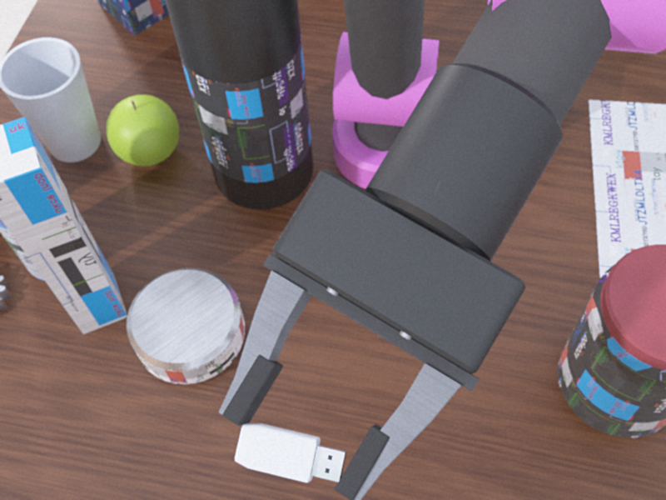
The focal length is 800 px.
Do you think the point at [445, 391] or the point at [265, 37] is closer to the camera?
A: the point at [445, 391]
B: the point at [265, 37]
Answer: A
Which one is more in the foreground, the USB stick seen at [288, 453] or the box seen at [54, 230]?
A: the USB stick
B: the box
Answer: A
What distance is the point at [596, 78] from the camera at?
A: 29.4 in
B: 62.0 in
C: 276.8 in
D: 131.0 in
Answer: A
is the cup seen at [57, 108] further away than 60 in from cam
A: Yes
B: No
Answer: B
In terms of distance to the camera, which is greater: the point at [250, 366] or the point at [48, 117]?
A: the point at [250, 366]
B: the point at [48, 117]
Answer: B
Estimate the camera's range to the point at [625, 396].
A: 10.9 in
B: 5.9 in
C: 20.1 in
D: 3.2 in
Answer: C
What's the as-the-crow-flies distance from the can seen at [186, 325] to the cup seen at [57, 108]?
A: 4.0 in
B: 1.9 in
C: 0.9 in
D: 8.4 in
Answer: D
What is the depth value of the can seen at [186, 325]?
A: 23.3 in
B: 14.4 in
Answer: A
